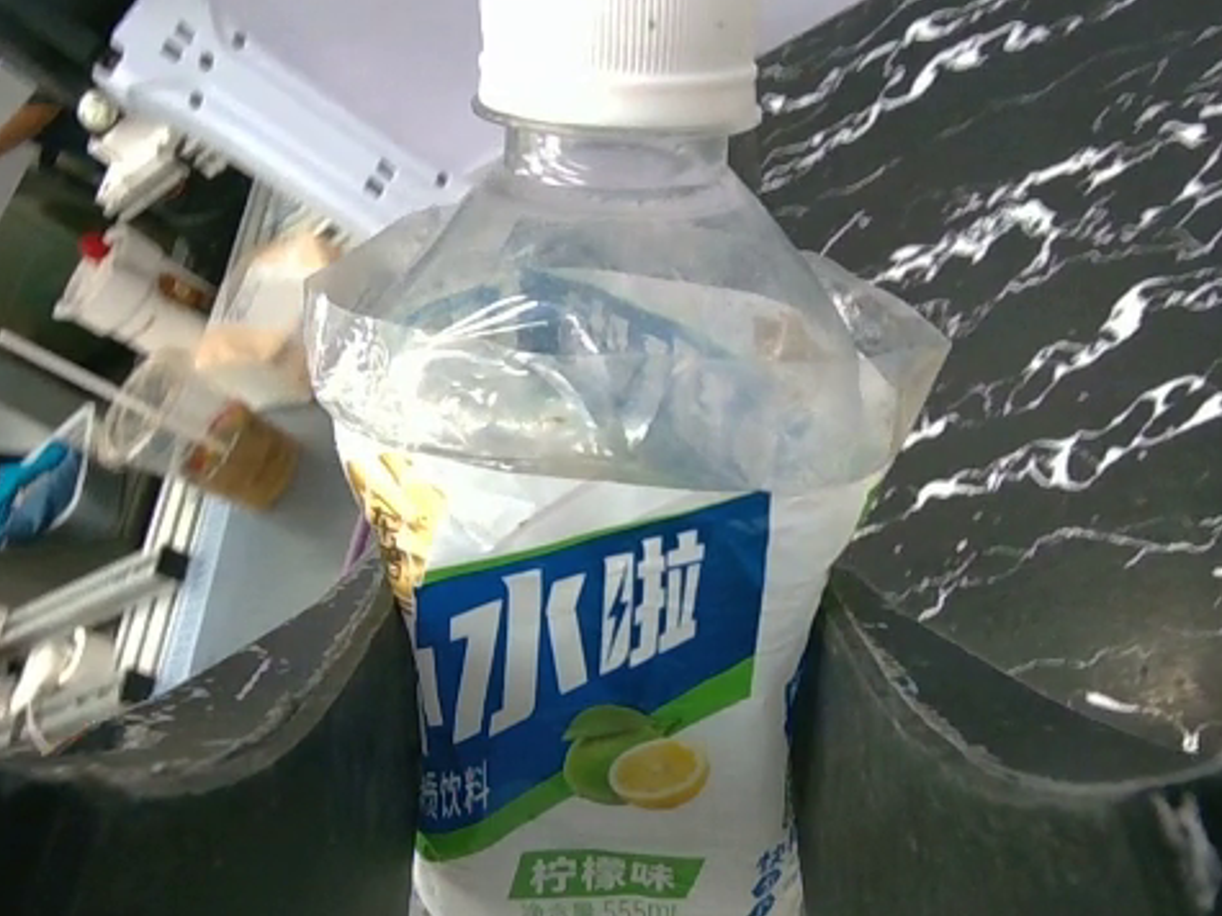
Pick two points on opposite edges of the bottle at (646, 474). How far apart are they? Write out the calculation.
Real size ≈ 5.8 cm
Edge pixels: (348, 474), (881, 474)
Size in pixels = 881 − 348 = 533 px
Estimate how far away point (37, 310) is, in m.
2.47
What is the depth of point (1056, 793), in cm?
4.9
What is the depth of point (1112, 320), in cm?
45.9
